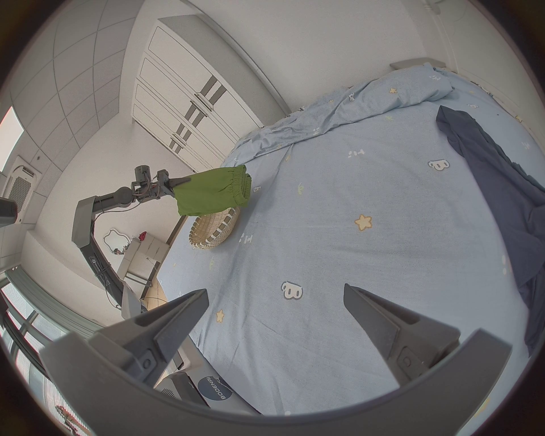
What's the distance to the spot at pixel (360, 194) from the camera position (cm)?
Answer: 30.4 centimeters
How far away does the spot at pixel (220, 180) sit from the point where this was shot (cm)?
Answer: 48.3 centimeters
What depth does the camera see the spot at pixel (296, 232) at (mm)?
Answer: 359 millimeters
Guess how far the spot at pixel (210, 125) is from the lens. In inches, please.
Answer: 53.4 inches
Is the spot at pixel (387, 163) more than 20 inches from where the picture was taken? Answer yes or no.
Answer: no
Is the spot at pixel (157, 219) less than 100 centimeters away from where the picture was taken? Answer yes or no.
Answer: no
